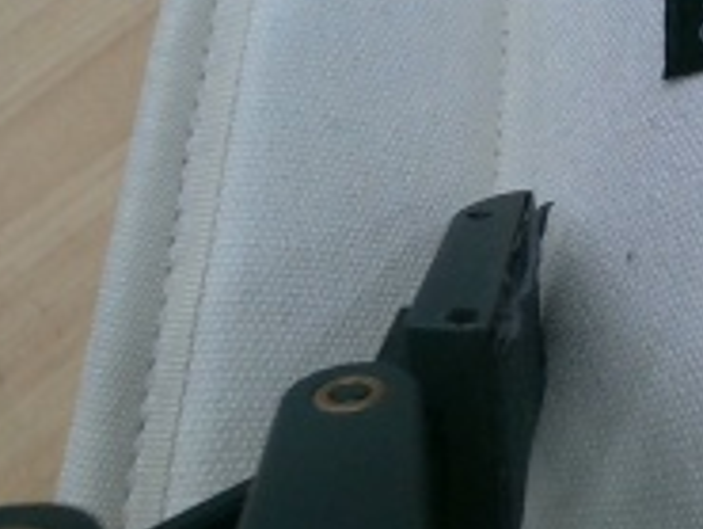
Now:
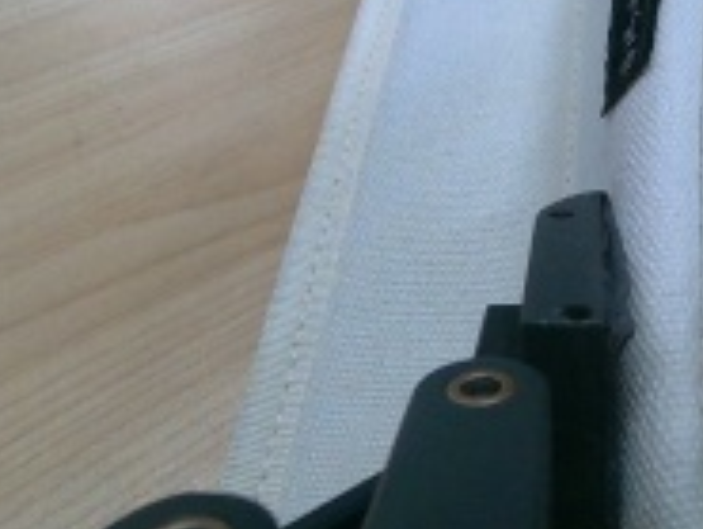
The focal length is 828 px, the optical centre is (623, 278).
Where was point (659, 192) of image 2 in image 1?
moved
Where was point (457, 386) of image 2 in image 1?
on the gripper
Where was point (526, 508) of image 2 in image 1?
on the gripper
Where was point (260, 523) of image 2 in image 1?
on the gripper
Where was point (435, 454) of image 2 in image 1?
on the gripper
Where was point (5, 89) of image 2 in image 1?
out of view
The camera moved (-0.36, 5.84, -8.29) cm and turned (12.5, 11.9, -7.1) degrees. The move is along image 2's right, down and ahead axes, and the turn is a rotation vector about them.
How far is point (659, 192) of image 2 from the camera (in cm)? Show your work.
Same point in image 1: it moved, so can't triangulate
Estimated depth ≈ 11.0 cm
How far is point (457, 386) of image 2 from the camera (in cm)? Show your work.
Same point in image 1: it moves with the camera, so can't triangulate
Estimated depth ≈ 7.7 cm
